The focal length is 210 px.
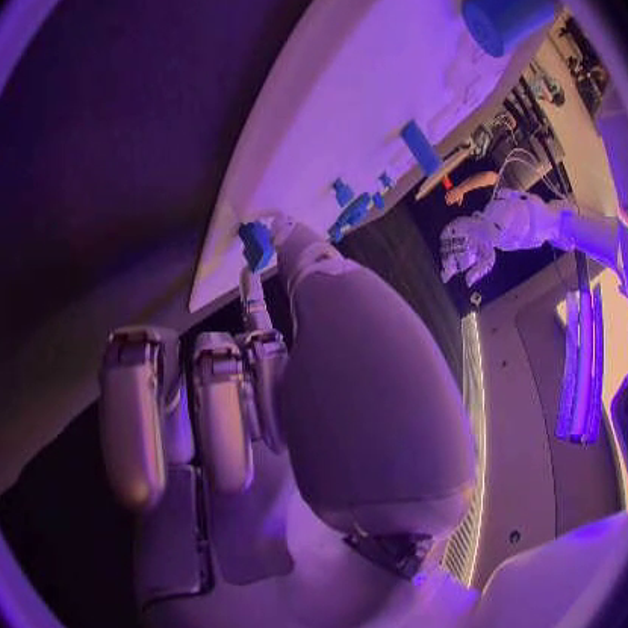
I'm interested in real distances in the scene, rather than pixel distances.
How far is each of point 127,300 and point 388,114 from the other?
7.19 inches

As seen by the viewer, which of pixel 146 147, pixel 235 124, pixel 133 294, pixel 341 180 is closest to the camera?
pixel 146 147

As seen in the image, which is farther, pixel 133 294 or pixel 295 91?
pixel 133 294

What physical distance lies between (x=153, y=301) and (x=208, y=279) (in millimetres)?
46

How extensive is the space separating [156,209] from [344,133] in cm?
9.5

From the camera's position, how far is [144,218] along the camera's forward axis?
6.7 centimetres

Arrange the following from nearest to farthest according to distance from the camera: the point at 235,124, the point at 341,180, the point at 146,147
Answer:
the point at 146,147, the point at 235,124, the point at 341,180

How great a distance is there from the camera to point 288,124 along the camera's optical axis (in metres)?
0.064

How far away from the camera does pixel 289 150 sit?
75mm

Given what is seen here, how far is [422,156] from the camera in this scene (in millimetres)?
127

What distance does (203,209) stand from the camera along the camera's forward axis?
0.310ft

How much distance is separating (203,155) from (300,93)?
0.145 feet

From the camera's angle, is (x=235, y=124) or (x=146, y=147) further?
(x=235, y=124)

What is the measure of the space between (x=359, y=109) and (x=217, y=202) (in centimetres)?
8.1

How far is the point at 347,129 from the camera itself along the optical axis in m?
0.087

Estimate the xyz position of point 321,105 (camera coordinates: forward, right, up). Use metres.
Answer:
(0.063, 0.003, 0.064)

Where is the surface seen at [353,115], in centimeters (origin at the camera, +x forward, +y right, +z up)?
(7.9, 1.9, 7.6)

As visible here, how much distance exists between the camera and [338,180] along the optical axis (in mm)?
135

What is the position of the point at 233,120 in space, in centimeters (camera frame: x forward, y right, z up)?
(6.5, -3.2, 6.3)

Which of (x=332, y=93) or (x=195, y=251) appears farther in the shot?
(x=195, y=251)

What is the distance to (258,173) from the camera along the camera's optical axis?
7.8 centimetres

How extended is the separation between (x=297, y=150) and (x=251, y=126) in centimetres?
2.1

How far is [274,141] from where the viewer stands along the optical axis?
0.225 ft
